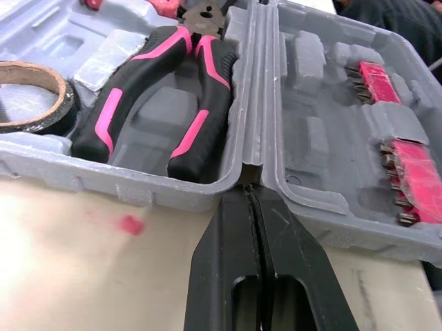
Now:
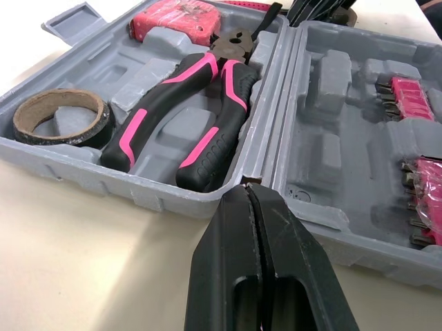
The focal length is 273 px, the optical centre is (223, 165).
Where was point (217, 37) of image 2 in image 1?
[185, 10]
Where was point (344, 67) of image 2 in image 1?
[317, 50]
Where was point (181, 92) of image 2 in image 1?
[157, 69]
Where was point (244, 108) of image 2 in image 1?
[229, 89]
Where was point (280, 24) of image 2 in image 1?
[249, 0]
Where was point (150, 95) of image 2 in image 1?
[123, 73]
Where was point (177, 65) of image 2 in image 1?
[146, 39]
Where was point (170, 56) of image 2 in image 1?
[135, 28]
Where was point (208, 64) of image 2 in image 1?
[183, 39]
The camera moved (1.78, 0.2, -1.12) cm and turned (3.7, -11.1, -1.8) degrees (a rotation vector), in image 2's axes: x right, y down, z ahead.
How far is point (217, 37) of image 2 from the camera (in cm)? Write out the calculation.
Match in image 1: (185, 10)
Lens distortion: small
Without the rotation = (185, 10) rotated by (-3.7, 11.1, 1.8) degrees = (243, 33)
Parallax in x = 243 − 217 = 26 px
Pixels from centre = 243 − 223 = 20 px
Depth = (focal length × move right − pixels from centre × move ahead) ÷ parallax = (273 × 1.78 − 20 × (-1.12)) ÷ 26 = (485.94 − (-22.4)) ÷ 26 = 508.34 ÷ 26 = 19.6 cm
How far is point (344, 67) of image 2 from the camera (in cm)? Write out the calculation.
Match in image 1: (317, 50)
Lens distortion: small
Without the rotation = (317, 50) rotated by (-3.7, 11.1, 1.8) degrees = (382, 65)
Parallax in x = 382 − 344 = 38 px
Pixels from centre = 382 − 223 = 159 px
Depth = (focal length × move right − pixels from centre × move ahead) ÷ parallax = (273 × 1.78 − 159 × (-1.12)) ÷ 38 = (485.94 − (-178.08)) ÷ 38 = 664.02 ÷ 38 = 17.5 cm
